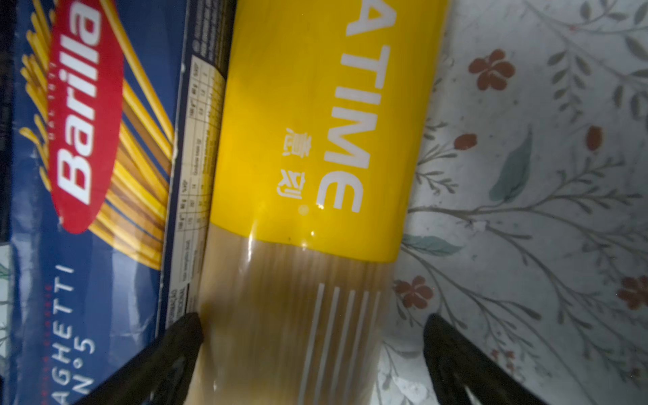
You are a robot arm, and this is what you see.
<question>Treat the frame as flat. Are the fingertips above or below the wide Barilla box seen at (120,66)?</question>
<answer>Below</answer>
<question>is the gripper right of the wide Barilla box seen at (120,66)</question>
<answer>Yes</answer>
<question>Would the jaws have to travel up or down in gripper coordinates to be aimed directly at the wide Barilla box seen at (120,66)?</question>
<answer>up</answer>
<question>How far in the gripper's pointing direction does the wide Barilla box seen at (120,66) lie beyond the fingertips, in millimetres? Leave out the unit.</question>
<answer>24</answer>
